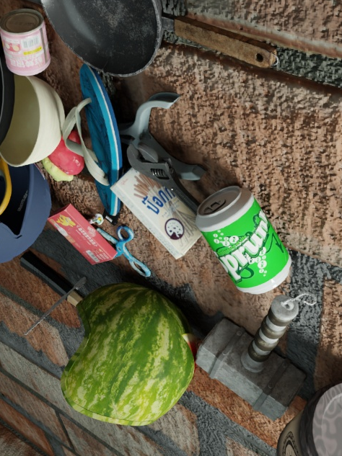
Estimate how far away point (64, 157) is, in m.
1.10
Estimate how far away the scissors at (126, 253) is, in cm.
124.2
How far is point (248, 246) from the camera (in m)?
0.88
